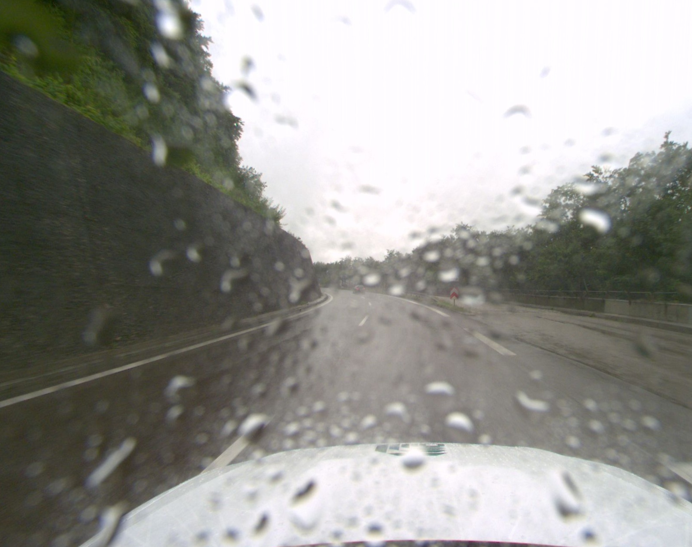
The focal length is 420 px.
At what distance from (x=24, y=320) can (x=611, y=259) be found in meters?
29.3

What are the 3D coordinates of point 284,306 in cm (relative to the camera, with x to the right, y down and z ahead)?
(-363, 210, 2754)

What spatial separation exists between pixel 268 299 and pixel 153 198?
10.3 metres

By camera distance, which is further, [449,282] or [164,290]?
[449,282]

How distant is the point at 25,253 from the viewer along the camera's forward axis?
953cm

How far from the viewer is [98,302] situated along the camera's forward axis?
11.0 meters

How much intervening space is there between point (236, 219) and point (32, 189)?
1301cm

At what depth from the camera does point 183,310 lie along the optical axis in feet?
48.9

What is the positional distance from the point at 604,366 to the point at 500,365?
188cm

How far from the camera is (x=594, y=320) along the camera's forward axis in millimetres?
17546

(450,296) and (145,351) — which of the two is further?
(450,296)

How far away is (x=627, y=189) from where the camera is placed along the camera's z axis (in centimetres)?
3630

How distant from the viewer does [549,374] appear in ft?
21.5

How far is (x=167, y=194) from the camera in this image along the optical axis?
1638cm

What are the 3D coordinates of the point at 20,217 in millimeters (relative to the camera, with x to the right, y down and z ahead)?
(-6430, -1101, 9603)

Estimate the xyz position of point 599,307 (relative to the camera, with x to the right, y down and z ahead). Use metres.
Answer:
(13.90, 1.85, 21.34)

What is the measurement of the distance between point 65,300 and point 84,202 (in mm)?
2775

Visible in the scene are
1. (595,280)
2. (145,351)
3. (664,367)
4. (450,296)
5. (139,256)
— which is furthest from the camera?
(595,280)

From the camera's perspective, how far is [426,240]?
26465 millimetres

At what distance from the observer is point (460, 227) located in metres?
25.9

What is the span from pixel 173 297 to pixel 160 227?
2395 mm

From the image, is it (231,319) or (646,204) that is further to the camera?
(646,204)

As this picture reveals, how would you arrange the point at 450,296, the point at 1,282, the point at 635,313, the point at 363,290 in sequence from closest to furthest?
the point at 1,282 → the point at 635,313 → the point at 450,296 → the point at 363,290
